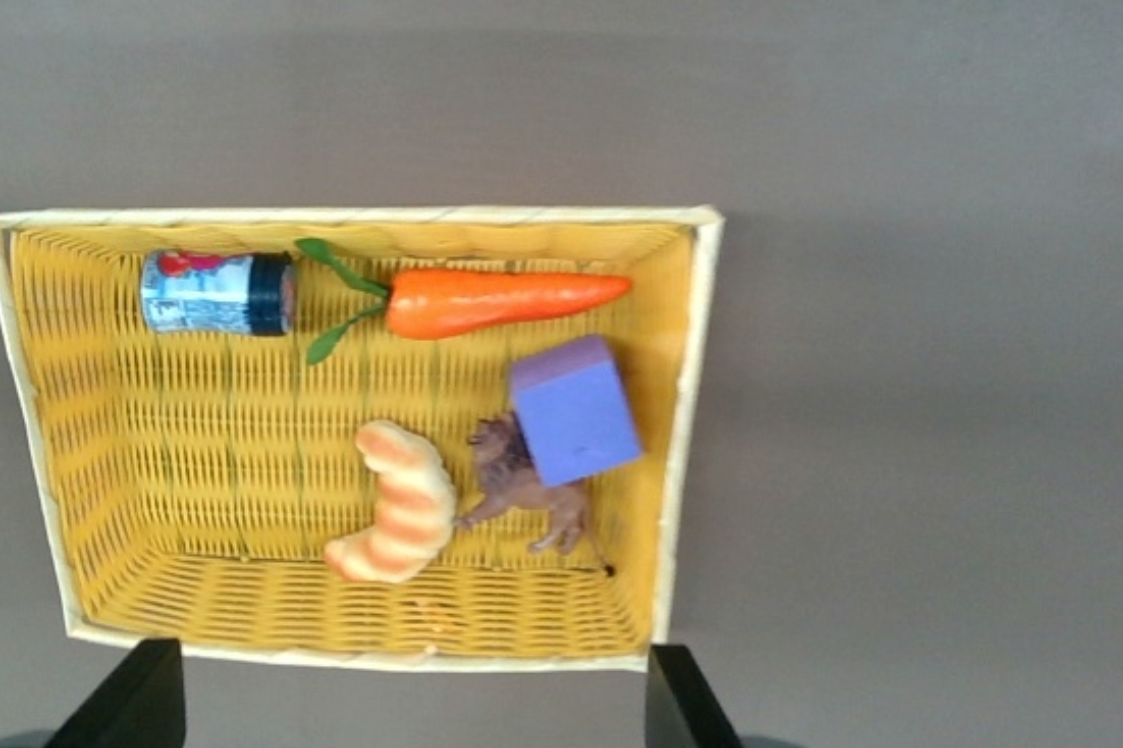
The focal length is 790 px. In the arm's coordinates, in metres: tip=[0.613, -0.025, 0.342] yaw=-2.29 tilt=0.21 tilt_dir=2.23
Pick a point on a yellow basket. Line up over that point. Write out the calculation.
Yellow basket: at (196, 461)
Where the gripper would land: (473, 307)
Offset right in the image ≈ -0.189 m
Offset up in the image ≈ -0.115 m
Image right, in the arm's axes = (cos(yaw), sin(yaw)) = (cos(-2.29), sin(-2.29)) = (-0.659, -0.752)
Image up, in the arm's axes = (-sin(yaw), cos(yaw)) = (0.752, -0.659)
Move = offset right × image right + offset up × image up = -0.189 × (-0.659, -0.752) + (-0.115) × (0.752, -0.659) = (0.038, 0.218) m
New position = tip + move = (0.613, -0.025) + (0.038, 0.218) = (0.651, 0.193) m
Distance to move = √(0.038² + 0.218²) = 0.221 m
Already lined up (within 0.02 m)? 0.221 ≥ 0.02, so no
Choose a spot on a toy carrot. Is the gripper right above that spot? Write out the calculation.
Toy carrot: at (433, 304)
Where the gripper would land: (473, 307)
Offset right in the image ≈ -0.023 m
Offset up in the image ≈ 0.002 m
Image right, in the arm's axes = (cos(yaw), sin(yaw)) = (cos(-2.29), sin(-2.29)) = (-0.659, -0.752)
Image up, in the arm's axes = (-sin(yaw), cos(yaw)) = (0.752, -0.659)
Move = offset right × image right + offset up × image up = -0.023 × (-0.659, -0.752) + 0.002 × (0.752, -0.659) = (0.017, 0.016) m
New position = tip + move = (0.613, -0.025) + (0.017, 0.016) = (0.630, -0.009) m
Distance to move = √(0.017² + 0.016²) = 0.023 m
Lined up (within 0.02 m)? 0.023 ≥ 0.02, so no
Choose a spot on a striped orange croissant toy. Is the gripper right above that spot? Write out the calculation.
Striped orange croissant toy: at (410, 532)
Where the gripper would land: (473, 307)
Offset right in the image ≈ -0.041 m
Offset up in the image ≈ -0.145 m
Image right, in the arm's axes = (cos(yaw), sin(yaw)) = (cos(-2.29), sin(-2.29)) = (-0.659, -0.752)
Image up, in the arm's axes = (-sin(yaw), cos(yaw)) = (0.752, -0.659)
Move = offset right × image right + offset up × image up = -0.041 × (-0.659, -0.752) + (-0.145) × (0.752, -0.659) = (-0.082, 0.126) m
New position = tip + move = (0.613, -0.025) + (-0.082, 0.126) = (0.531, 0.101) m
Distance to move = √((-0.082)² + 0.126²) = 0.150 m
Lined up (within 0.02 m)? 0.150 ≥ 0.02, so no
